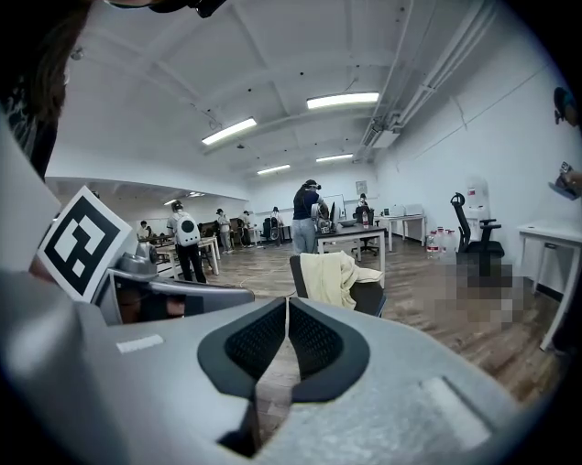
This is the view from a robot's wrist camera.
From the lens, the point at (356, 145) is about 403 centimeters away.
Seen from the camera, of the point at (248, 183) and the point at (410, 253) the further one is the point at (248, 183).
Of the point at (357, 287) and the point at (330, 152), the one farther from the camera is the point at (330, 152).
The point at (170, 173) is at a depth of 257 centimeters.
